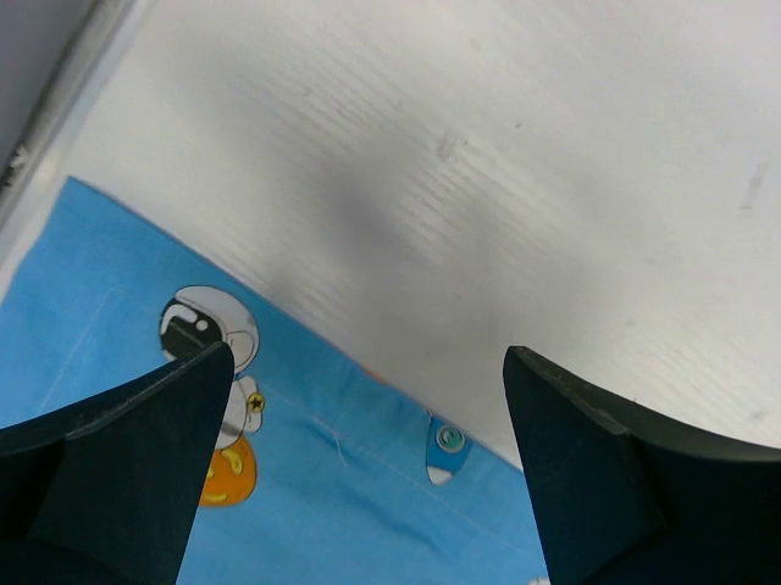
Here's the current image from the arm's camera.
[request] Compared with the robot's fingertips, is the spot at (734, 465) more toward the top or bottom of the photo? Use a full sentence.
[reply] The spot at (734, 465) is nearer the bottom of the photo than the robot's fingertips.
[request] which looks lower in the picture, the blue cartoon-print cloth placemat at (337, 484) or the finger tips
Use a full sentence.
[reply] In the picture, the blue cartoon-print cloth placemat at (337, 484) appears lower than the finger tips.
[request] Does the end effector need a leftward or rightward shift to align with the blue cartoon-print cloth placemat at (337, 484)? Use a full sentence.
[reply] From the hand's current position, the blue cartoon-print cloth placemat at (337, 484) is to the left.
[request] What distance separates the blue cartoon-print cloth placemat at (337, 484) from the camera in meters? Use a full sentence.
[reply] Seen from the camera, the blue cartoon-print cloth placemat at (337, 484) lies at a depth of 0.197 metres.
